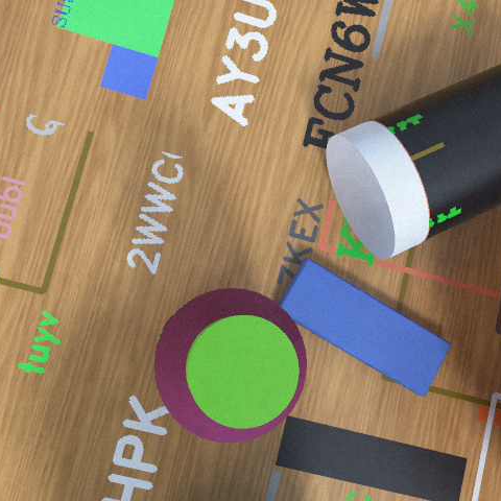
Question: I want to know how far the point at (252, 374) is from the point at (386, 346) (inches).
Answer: 4.6

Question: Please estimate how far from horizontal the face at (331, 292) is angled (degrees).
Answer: 0

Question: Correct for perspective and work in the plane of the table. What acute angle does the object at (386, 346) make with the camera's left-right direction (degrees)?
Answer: 30

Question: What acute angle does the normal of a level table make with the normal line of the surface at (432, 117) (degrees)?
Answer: 35

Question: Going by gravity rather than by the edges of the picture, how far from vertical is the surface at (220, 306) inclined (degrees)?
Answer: 28

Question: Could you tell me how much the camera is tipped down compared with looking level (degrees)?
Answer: 80

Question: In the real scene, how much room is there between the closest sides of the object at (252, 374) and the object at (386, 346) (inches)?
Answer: 0.3

